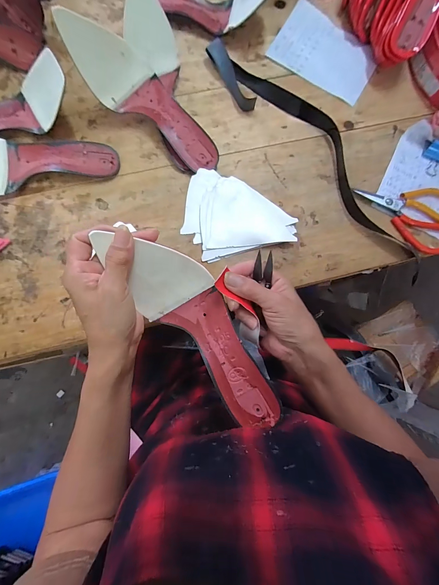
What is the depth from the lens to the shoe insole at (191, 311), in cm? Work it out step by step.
Edge pixels: (98, 230), (273, 426)
Actual size parallel to the image plane ~ 29.0 cm
Size in the image = sqrt((273 - 98)**2 + (426 - 230)**2) = 263 px
Focal length ~ 260 px
Distance from the camera = focal length * actual size / size in the image = 260 * 29.0 / 263 = 28.7 cm
